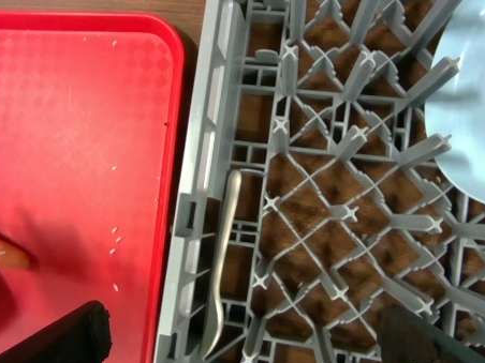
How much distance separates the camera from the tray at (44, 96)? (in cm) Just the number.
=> 36.2
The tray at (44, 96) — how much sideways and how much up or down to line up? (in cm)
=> 21.0 to the left, 1.2 up
